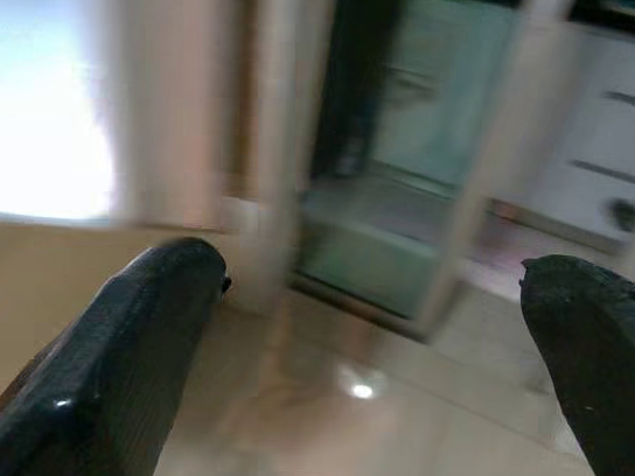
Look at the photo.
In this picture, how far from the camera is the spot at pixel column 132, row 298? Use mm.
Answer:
Depth: 69 millimeters.
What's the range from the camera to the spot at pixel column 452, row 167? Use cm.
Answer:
89.8 centimeters, roughly.
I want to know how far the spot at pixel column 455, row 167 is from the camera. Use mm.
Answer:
That's 895 millimeters.
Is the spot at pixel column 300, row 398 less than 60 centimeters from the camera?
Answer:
nope
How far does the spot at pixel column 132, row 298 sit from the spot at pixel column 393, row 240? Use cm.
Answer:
Just about 97.5 centimeters.
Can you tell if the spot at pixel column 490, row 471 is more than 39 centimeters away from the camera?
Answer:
yep
